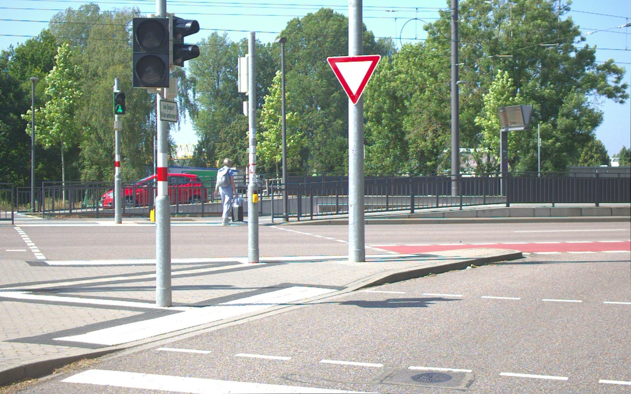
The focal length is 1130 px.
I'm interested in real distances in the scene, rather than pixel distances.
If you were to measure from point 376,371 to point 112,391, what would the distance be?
2.06 m

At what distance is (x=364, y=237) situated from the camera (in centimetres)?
2311

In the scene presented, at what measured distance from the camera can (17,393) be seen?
24.8 feet

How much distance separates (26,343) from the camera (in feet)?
31.4

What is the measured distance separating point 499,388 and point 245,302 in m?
5.17

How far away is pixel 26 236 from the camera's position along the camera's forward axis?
72.3ft

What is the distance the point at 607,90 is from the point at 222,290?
69.0m

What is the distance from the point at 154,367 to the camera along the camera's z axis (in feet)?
28.1

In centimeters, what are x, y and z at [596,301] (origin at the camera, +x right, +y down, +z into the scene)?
(329, 126, 1308)

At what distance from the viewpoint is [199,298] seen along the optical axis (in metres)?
13.0

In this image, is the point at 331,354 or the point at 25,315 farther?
the point at 25,315

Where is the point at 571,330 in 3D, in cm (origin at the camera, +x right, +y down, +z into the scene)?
(249, 132, 1086)

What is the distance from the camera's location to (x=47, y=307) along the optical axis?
12.1m

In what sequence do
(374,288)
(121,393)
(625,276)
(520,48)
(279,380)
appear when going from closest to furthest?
(121,393) < (279,380) < (374,288) < (625,276) < (520,48)

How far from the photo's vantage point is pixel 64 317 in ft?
37.2

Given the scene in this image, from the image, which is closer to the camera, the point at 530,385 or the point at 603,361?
the point at 530,385

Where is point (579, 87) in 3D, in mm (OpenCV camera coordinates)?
(18875, -7448, 79740)

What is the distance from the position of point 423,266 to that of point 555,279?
6.63 ft

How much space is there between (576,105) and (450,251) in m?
61.1

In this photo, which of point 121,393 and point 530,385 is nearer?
point 121,393

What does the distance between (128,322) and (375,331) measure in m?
2.43

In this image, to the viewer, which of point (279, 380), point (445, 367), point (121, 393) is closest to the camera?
point (121, 393)

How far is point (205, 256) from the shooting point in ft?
59.9
